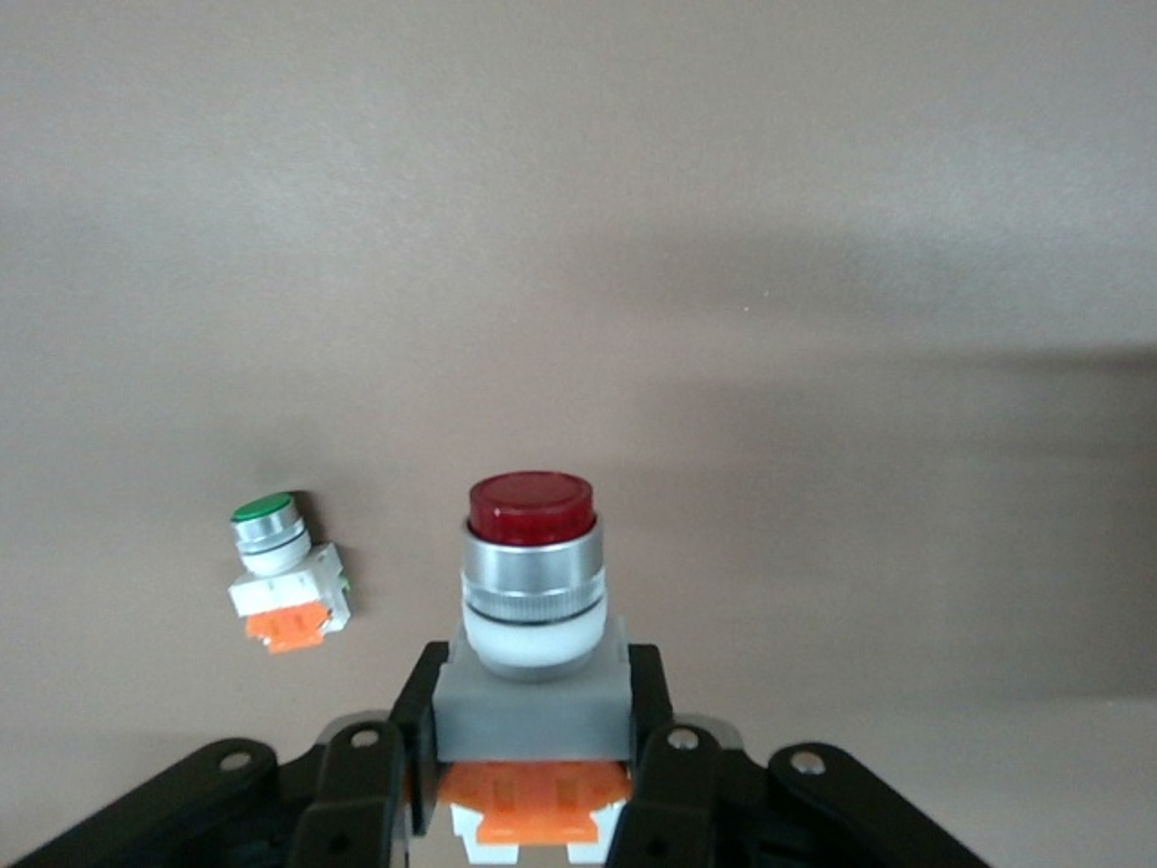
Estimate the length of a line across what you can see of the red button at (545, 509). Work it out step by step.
Real size ≈ 2.2 cm
Edge pixels: (470, 509), (592, 509)
Size in pixels = 592 - 470 = 122 px
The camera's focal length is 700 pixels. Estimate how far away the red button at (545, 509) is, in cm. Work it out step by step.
Depth = focal length × real size / size in pixels = 700 × 2.2 / 122 = 12.6 cm
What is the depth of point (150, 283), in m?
0.283
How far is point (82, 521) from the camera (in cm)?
31.3
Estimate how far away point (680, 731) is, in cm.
11.8
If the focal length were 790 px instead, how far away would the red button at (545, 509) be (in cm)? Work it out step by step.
Depth = focal length × real size / size in pixels = 790 × 2.2 / 122 = 14.2 cm
